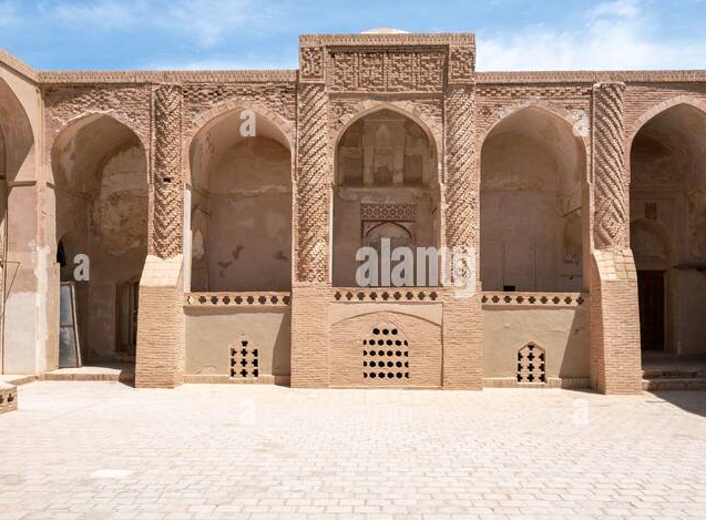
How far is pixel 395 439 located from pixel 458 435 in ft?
3.49

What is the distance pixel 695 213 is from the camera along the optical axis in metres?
17.6

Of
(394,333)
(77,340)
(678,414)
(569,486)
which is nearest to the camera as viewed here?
(569,486)

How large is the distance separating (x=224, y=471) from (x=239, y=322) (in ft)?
28.1

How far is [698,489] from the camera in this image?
260 inches

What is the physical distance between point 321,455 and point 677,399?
8679 mm

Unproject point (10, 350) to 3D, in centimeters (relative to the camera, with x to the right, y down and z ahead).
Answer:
(-800, 220, 1652)

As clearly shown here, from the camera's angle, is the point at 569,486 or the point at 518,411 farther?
the point at 518,411

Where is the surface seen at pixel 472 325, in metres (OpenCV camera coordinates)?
(2.78, 1.51, 15.07)

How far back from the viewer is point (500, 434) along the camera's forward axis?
993 centimetres

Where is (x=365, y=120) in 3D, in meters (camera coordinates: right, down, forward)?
(0.42, -3.84, 19.14)

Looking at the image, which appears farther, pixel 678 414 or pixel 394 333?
pixel 394 333

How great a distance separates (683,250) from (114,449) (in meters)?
15.5

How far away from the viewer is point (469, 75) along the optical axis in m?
16.0

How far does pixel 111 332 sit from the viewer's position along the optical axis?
774 inches

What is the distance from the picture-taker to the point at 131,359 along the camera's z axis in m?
19.4

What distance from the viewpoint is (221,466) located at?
798 centimetres

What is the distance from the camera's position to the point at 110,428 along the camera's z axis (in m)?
10.6

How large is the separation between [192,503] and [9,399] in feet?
24.7

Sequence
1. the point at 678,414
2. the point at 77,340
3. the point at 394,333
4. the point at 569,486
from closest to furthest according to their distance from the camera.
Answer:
the point at 569,486, the point at 678,414, the point at 394,333, the point at 77,340

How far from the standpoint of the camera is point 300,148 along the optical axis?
16.3m

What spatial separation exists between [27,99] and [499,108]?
36.3 ft

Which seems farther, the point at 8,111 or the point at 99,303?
the point at 99,303
